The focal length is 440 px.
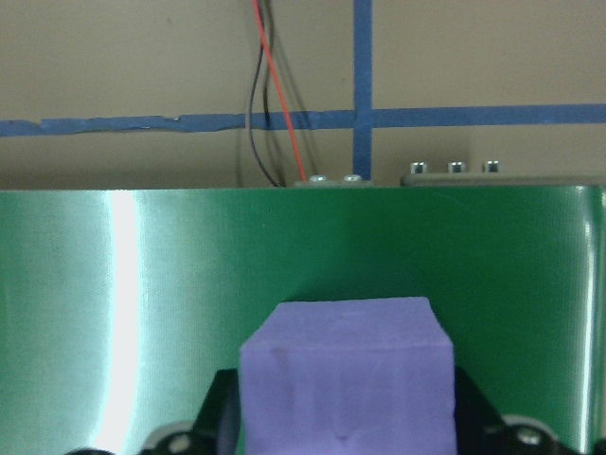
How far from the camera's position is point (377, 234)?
0.175 meters

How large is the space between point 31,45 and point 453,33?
9.73 inches

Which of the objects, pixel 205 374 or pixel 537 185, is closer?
pixel 537 185

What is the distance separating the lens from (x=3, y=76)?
0.269m

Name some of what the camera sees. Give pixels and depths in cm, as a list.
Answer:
- purple block (346,374): 13.2 cm

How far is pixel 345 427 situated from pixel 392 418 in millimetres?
15

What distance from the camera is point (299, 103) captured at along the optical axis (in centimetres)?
24.4

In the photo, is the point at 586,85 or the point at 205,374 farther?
the point at 586,85

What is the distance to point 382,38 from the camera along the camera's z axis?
236mm

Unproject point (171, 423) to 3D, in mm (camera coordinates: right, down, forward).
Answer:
(-59, 86, 190)

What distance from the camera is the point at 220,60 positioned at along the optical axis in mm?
249

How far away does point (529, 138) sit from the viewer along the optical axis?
22.9 centimetres

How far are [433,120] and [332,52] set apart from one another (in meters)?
0.066

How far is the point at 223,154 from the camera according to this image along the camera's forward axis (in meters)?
0.252

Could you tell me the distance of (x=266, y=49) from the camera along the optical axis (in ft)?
0.794

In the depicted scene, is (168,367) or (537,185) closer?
(537,185)

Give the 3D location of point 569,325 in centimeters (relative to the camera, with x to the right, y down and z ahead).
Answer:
(10.1, 3.8, 16.8)

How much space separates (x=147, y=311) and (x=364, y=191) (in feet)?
0.349
